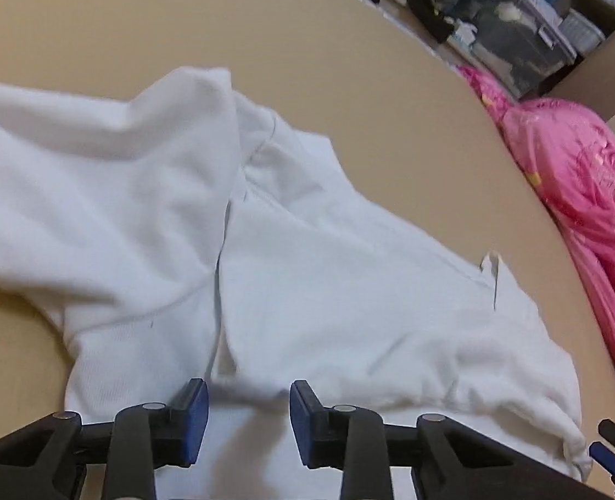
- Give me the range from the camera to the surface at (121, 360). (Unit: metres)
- about 0.13m
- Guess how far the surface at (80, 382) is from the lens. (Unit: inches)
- about 5in
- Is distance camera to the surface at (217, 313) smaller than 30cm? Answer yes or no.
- yes
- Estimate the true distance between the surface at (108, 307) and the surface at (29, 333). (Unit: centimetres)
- about 4cm
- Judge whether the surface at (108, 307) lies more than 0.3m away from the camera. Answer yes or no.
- no
